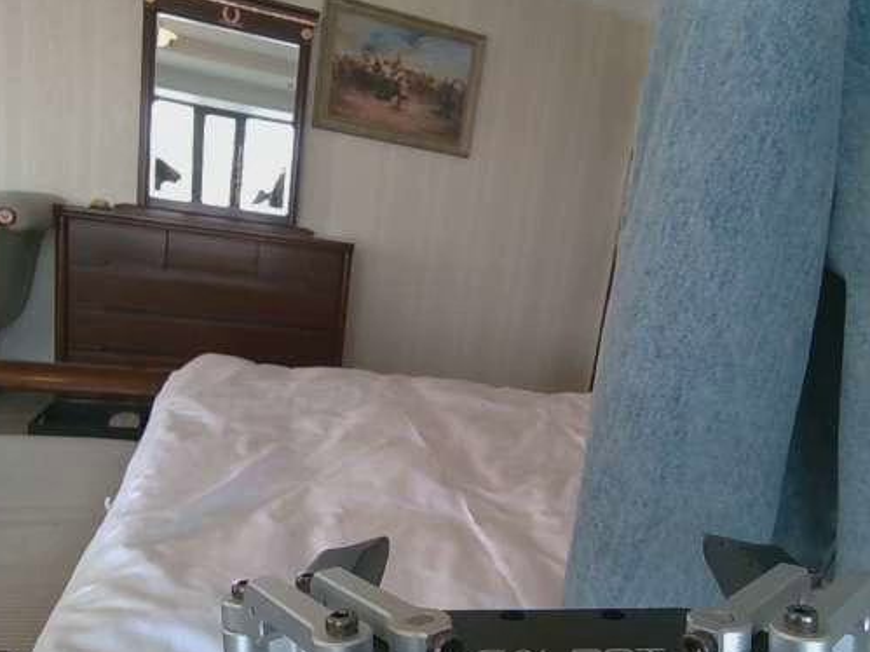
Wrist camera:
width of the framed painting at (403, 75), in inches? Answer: 31.3
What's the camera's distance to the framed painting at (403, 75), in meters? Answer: 3.352
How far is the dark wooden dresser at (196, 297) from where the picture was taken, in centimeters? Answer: 293.0
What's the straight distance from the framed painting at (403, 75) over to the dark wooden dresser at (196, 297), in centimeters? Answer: 147.2
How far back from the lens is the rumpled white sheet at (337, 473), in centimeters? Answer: 105.9
